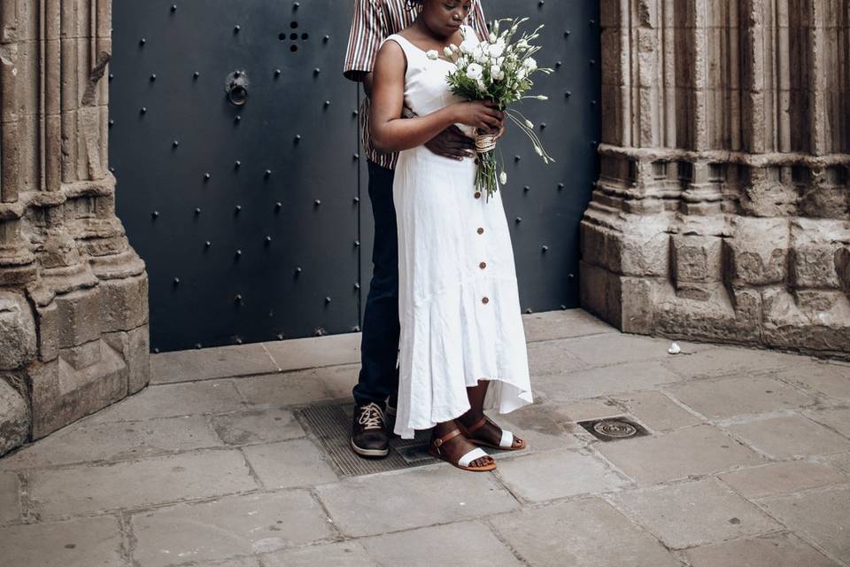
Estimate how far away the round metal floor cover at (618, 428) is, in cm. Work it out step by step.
Edges: (577, 423), (650, 433)
Real span ≈ 30.3 cm
Span in pixels = √((650 - 577)² + (433 - 423)²) = 74 px
Focal length ≈ 1280 px
Distance = focal length · real span / span in pixels = 1280 · 30.3 / 74 = 524.1 cm
